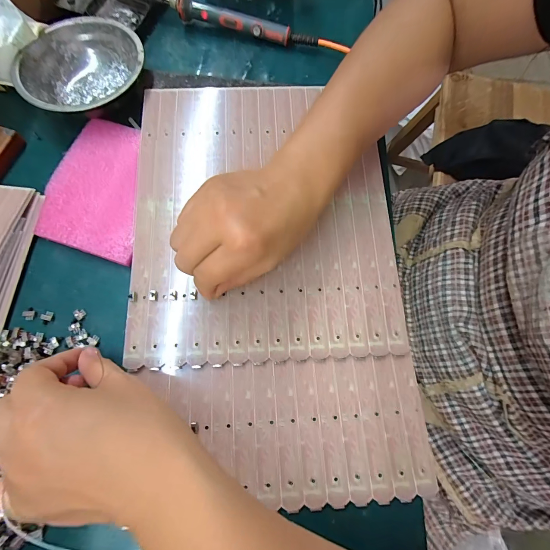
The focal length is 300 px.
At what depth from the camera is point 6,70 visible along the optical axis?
0.311 metres

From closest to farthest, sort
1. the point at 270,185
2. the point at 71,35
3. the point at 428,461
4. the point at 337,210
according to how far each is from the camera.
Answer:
the point at 270,185, the point at 428,461, the point at 337,210, the point at 71,35

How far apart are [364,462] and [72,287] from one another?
0.289 meters

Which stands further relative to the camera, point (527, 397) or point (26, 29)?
point (26, 29)

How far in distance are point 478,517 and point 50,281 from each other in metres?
0.491

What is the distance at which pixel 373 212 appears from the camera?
11.49 inches

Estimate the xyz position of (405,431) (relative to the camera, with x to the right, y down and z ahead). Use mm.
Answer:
(105, 126, 239)

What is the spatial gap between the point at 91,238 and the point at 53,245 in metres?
0.040

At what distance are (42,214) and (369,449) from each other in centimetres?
35.9

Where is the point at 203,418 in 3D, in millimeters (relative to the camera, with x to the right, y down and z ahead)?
(-57, 115, 238)

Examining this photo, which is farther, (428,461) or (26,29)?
(26,29)

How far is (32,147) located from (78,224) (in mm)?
126

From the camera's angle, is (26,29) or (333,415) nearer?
(333,415)

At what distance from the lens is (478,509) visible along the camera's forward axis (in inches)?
12.36

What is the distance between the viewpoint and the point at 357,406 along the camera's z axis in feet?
0.800

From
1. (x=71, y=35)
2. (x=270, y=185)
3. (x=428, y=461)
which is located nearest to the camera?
(x=270, y=185)

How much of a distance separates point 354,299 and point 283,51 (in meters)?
0.326

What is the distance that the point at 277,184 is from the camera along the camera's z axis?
0.699ft

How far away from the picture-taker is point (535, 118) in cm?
64.3

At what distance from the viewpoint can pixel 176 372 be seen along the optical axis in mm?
245

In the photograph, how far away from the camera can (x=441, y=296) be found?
12.36 inches

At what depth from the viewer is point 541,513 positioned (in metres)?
0.315

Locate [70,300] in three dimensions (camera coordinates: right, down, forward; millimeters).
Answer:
(-183, 23, 266)
